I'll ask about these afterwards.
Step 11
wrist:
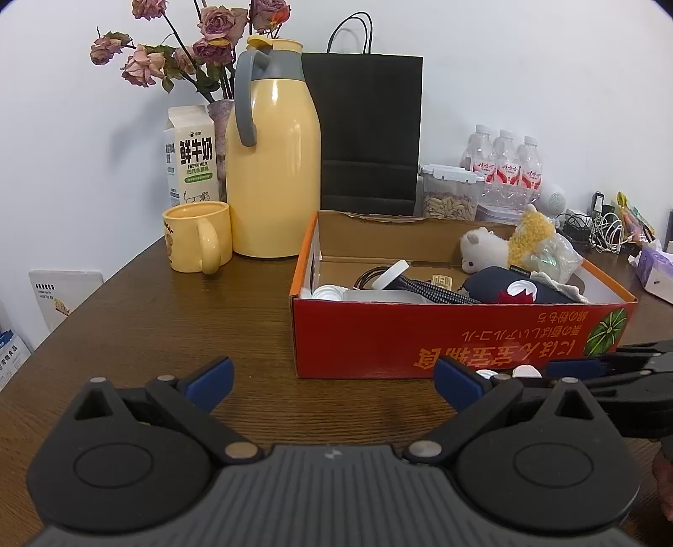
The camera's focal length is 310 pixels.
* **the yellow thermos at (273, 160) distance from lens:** 37.9cm
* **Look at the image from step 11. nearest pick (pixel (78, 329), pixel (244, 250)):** Pixel (78, 329)
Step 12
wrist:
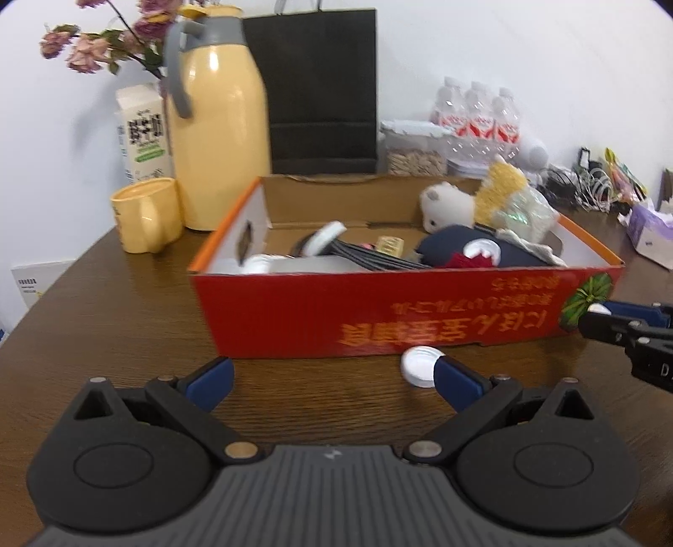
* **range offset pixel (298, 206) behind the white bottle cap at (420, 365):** 19.2cm
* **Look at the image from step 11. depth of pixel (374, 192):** 53.8cm
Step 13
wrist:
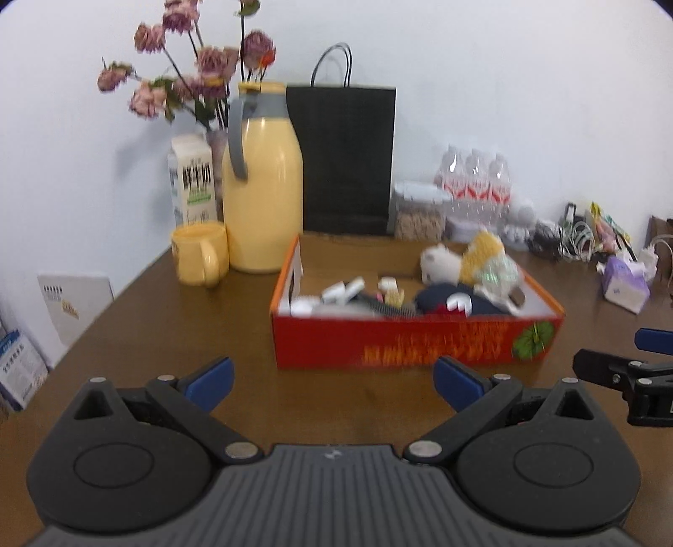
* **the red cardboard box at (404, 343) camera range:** 29.8cm
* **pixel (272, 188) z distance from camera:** 46.9cm
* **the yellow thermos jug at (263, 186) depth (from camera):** 46.2cm
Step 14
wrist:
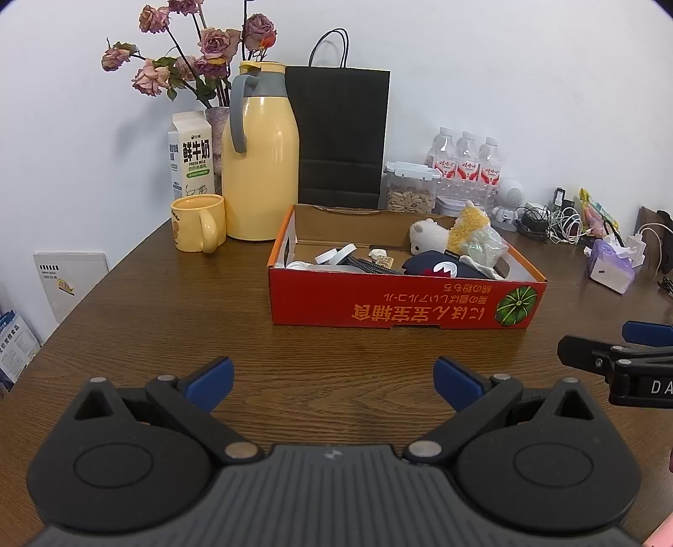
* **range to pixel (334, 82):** 54.1cm
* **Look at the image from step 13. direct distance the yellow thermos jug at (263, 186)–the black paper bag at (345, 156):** 20.1cm
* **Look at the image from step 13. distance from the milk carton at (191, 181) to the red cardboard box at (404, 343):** 47.6cm
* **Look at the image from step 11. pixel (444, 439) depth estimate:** 6.3cm
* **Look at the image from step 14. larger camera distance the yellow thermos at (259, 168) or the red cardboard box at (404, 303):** The yellow thermos
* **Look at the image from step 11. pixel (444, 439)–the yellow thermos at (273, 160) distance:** 38.4cm
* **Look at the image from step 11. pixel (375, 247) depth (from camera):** 42.0cm
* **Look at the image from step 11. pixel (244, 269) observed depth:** 40.4cm
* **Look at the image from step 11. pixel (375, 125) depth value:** 48.9cm
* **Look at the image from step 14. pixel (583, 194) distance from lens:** 71.3cm
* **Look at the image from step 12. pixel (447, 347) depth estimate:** 21.3cm
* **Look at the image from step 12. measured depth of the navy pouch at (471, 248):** 24.3cm
